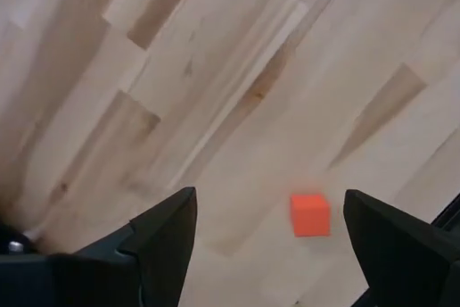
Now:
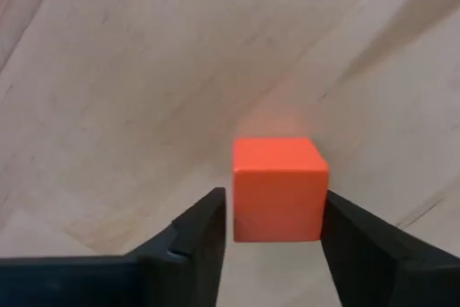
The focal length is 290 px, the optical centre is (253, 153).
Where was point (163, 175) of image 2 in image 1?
[257, 215]
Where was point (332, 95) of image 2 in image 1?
[326, 176]
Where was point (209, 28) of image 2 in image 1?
[277, 156]
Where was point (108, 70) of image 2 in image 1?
[238, 174]
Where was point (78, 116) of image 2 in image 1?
[225, 193]
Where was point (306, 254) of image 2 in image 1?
[323, 250]
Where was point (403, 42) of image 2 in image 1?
[351, 154]
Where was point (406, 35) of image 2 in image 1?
[352, 152]
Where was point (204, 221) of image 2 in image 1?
on the gripper
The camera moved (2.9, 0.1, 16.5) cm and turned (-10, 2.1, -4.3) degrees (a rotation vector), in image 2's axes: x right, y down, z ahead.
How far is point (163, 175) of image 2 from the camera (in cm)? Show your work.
Same point in image 1: (257, 215)
Lens distortion: small
Corrected for the turn = (257, 215) rotated by (10, -2.1, 4.3) degrees = (244, 163)
Parallax in x = 244 - 163 = 81 px
Pixels from centre = 244 - 253 = -9 px
Depth = (focal length * move right - pixels from centre * move ahead) / parallax = (290 * 2.9 - (-9) * 16.5) / 81 = (841 - (-148.5)) / 81 = 989.5 / 81 = 12.2 cm
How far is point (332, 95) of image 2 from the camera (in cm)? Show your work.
Same point in image 1: (326, 176)
Lens distortion: small
Corrected for the turn = (326, 176) rotated by (10, -2.1, 4.3) degrees = (315, 130)
Parallax in y = 130 - 95 = 35 px
Pixels from centre = 130 - 153 = -23 px
Depth = (focal length * move down - pixels from centre * move ahead) / parallax = (290 * 0.1 - (-23) * 16.5) / 35 = (29 - (-379.5)) / 35 = 408.5 / 35 = 11.7 cm
